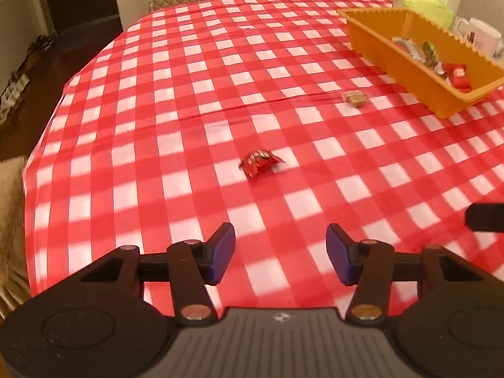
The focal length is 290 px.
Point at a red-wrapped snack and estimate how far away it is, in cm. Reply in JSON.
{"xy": [261, 162], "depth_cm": 28.3}
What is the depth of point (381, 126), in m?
0.35
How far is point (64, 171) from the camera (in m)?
0.27
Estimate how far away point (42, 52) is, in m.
1.86
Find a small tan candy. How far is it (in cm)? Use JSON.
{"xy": [355, 98], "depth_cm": 36.9}
